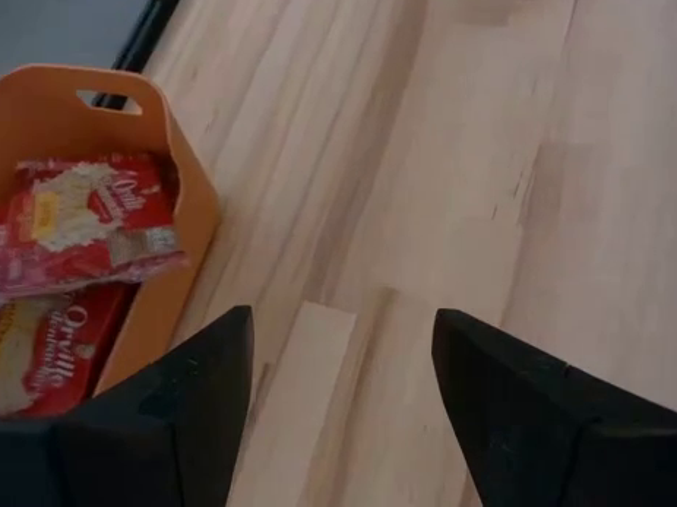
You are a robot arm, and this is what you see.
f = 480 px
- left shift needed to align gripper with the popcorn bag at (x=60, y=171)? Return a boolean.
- True
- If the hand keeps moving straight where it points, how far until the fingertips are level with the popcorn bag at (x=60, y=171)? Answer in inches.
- Around 10.3 inches.
